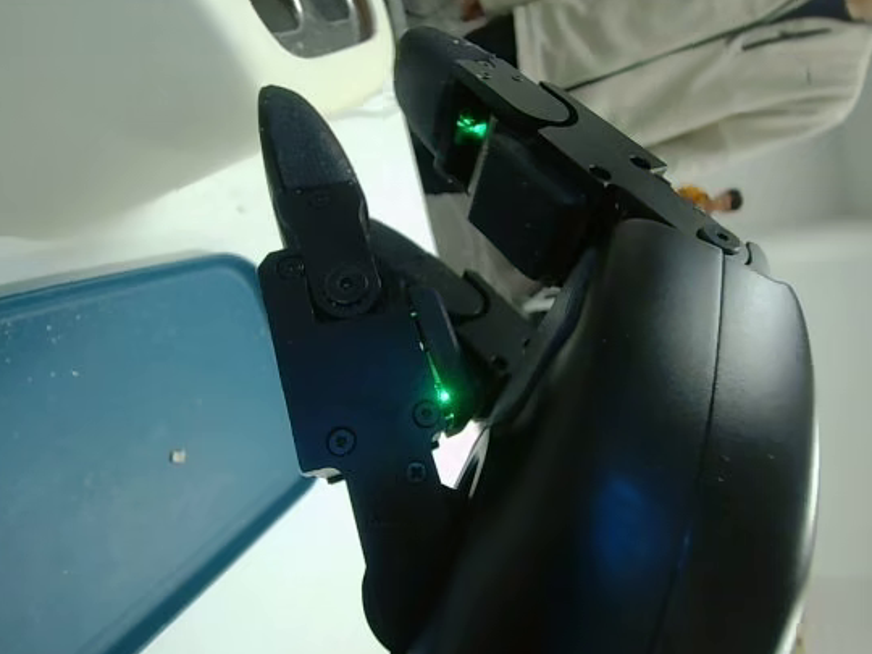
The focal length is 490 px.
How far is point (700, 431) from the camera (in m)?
0.057
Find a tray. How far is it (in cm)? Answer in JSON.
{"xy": [99, 436], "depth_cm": 22.8}
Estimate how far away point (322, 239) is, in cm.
7.9
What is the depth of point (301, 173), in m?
0.082
